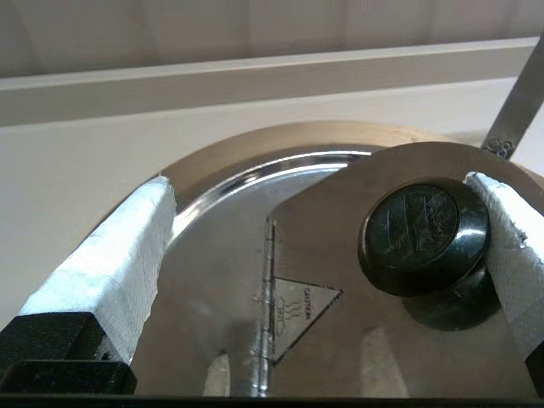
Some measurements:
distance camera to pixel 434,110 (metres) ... 0.273
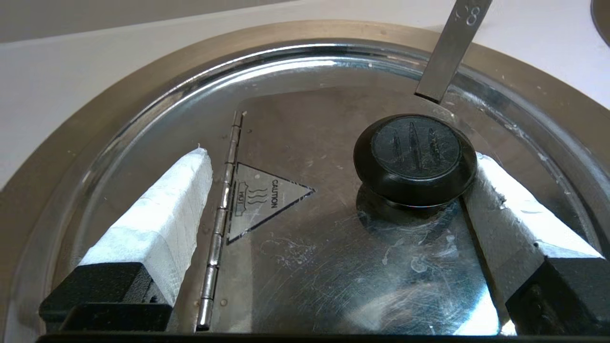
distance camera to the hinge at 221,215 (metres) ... 0.137
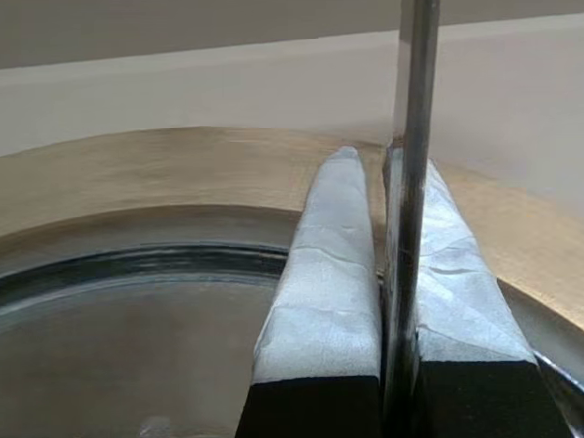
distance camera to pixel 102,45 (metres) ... 0.190
